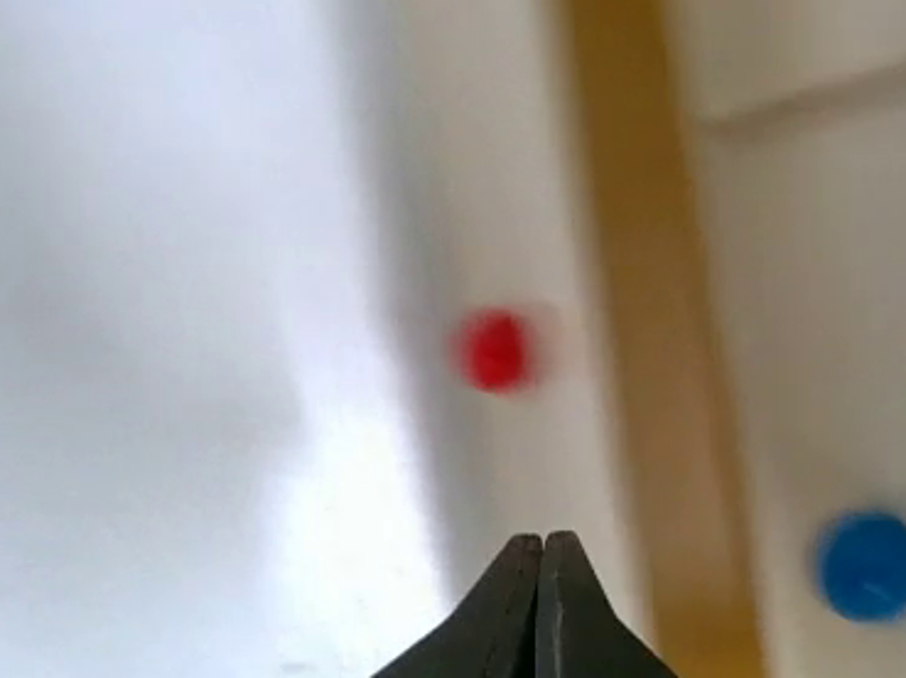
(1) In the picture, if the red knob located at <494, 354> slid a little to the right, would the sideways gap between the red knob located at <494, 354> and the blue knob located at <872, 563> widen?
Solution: no
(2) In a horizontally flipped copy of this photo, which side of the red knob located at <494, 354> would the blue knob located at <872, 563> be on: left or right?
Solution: left
